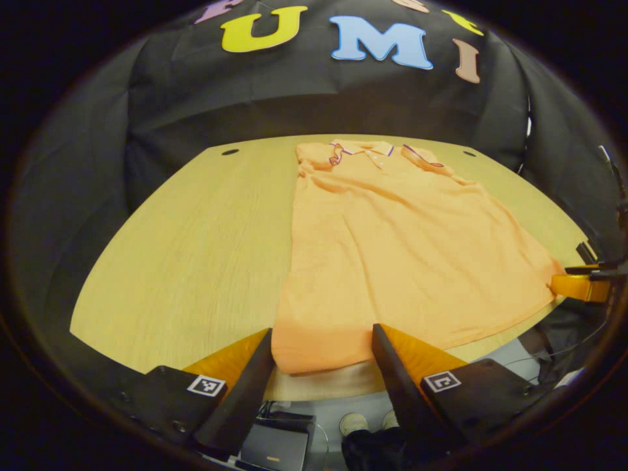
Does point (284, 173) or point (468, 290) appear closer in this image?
point (468, 290)

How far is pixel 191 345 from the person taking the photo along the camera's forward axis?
0.15 meters

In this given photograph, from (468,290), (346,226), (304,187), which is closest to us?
(468,290)

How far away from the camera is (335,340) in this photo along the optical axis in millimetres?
150

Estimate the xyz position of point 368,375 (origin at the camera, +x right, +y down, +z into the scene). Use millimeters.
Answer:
(41, 124, 125)

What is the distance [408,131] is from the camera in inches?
27.66

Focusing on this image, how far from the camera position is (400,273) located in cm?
20.4

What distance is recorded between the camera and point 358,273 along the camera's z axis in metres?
0.21

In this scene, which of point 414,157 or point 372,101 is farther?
point 372,101

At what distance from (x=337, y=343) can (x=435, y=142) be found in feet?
3.06

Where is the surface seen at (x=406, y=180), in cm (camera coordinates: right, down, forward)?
(18.1, -12.5, 37.0)

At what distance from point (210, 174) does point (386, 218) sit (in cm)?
43.6

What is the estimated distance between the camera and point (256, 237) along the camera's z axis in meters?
0.27

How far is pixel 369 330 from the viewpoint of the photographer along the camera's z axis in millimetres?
156

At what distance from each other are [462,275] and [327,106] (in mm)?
749

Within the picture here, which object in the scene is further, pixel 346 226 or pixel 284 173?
pixel 284 173

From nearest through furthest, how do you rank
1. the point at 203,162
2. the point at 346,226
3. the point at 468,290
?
the point at 468,290, the point at 346,226, the point at 203,162

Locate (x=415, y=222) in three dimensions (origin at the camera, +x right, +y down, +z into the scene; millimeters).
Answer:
(142, -22, 270)

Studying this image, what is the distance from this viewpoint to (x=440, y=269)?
201mm

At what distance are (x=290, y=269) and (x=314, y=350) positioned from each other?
0.10 meters

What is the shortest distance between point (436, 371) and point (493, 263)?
0.21 m

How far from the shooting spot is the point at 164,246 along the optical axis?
26.3 centimetres

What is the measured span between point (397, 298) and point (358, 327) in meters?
0.05
